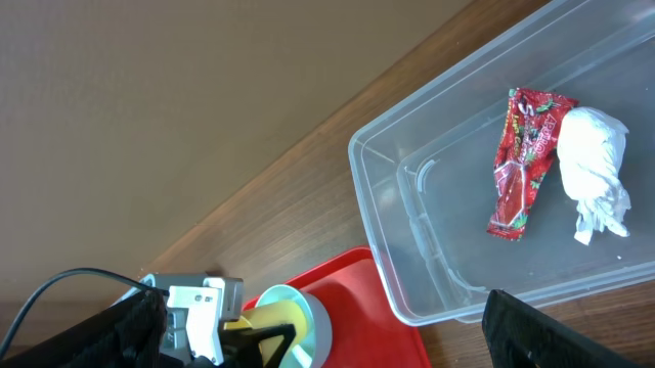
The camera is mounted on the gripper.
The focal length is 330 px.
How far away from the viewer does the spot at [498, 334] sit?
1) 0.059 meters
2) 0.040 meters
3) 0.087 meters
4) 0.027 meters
3)
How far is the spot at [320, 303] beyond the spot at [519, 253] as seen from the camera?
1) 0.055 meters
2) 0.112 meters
2)
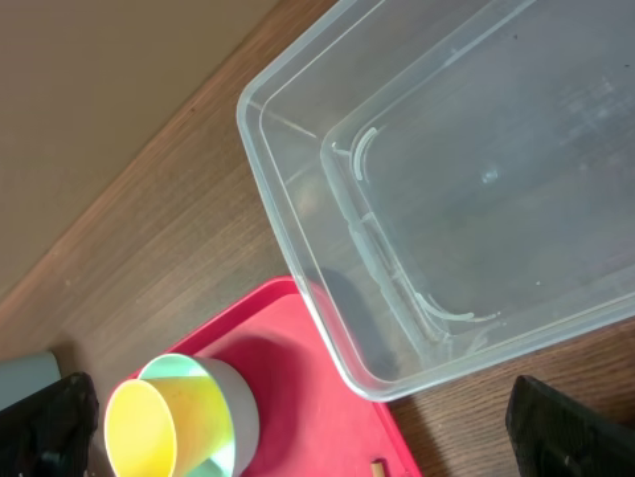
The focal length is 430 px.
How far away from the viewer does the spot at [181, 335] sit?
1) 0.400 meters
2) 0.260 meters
1)
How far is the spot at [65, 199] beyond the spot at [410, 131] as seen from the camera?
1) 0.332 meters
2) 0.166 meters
2)
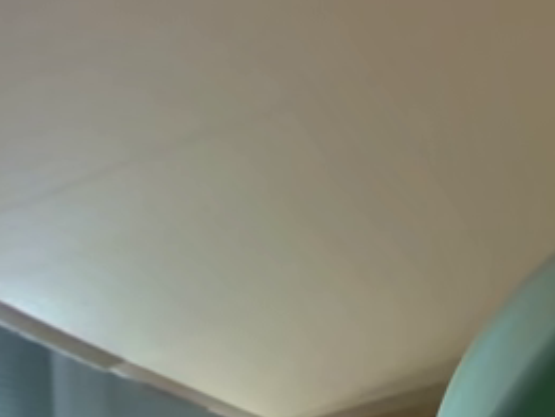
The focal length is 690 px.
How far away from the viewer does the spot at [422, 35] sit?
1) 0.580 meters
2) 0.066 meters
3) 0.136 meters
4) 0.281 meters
1)
